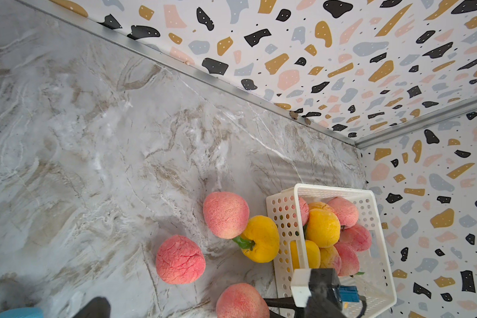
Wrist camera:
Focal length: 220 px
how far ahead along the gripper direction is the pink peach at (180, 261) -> 0.14 m.
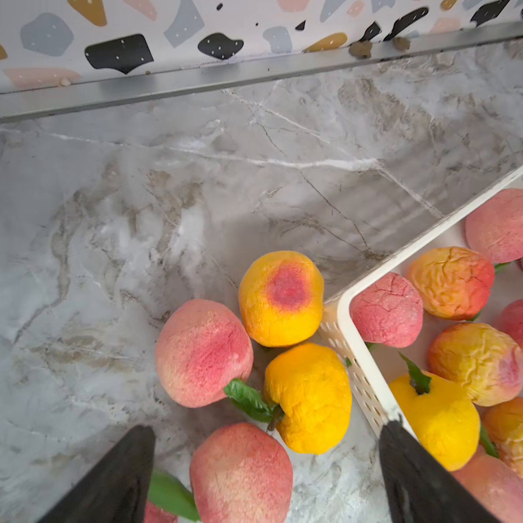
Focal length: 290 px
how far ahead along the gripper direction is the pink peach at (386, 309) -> 0.13 m.
